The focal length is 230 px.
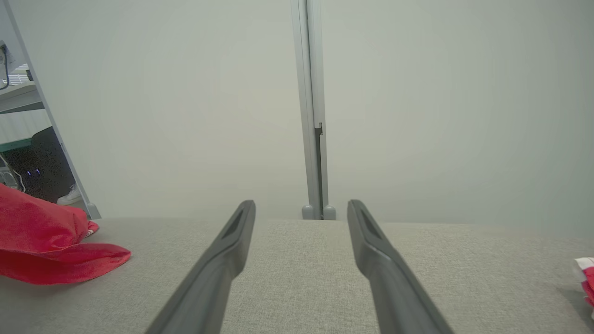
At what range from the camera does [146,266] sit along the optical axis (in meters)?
0.32

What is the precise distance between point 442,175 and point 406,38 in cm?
35.8

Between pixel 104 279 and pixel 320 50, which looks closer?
pixel 104 279

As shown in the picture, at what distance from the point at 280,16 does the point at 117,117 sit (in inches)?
25.18

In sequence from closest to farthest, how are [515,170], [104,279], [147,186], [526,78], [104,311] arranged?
[104,311]
[104,279]
[526,78]
[515,170]
[147,186]

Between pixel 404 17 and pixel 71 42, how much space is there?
1.00 metres

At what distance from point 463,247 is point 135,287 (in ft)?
1.43

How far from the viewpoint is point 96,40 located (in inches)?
26.78

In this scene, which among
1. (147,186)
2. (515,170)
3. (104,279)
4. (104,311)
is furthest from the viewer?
(147,186)

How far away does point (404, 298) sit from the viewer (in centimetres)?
6.2

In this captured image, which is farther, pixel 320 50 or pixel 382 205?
pixel 382 205

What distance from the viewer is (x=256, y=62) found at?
0.62 meters

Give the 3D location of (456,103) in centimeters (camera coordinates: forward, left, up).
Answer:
(55.0, -38.9, 20.0)

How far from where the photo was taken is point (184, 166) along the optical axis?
79.4 centimetres

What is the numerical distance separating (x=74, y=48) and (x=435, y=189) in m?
1.21

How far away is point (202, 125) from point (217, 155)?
0.335 ft

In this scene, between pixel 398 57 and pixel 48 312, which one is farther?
pixel 398 57

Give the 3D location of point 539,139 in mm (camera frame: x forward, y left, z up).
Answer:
(536, -593, 112)

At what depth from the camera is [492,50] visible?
0.49 m

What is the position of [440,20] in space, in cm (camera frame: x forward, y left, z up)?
(49.5, -31.9, 36.9)

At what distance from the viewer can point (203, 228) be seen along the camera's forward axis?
0.43 metres

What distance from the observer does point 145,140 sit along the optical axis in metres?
0.79

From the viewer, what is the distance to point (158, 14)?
2.023 feet
